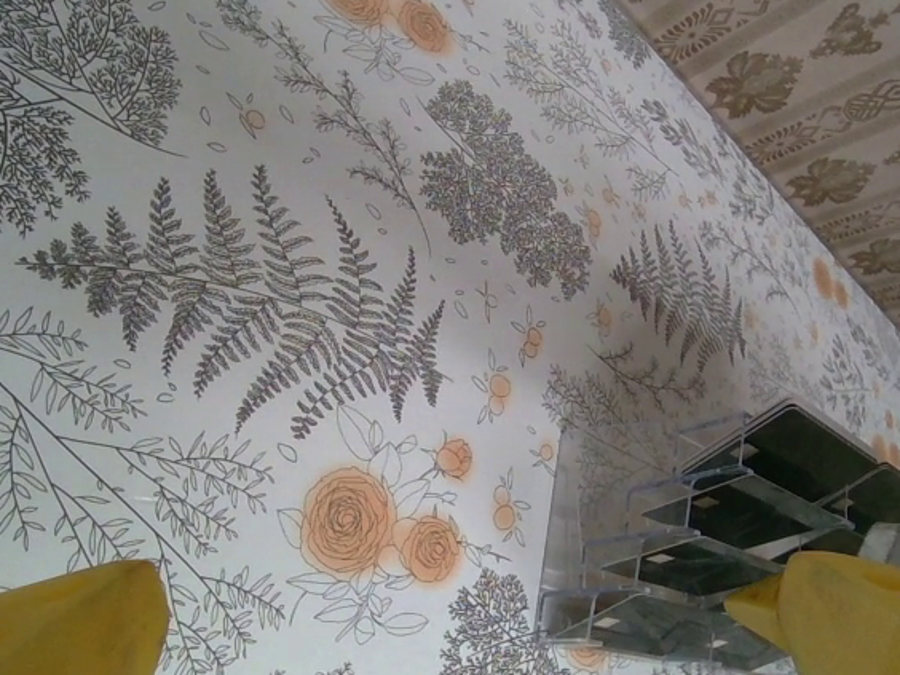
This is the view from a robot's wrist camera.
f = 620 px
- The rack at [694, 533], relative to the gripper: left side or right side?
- right
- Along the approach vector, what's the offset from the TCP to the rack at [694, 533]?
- 5.3 inches
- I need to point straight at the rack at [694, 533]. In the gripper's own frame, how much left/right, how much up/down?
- right by 3.8 inches, down by 4.4 inches
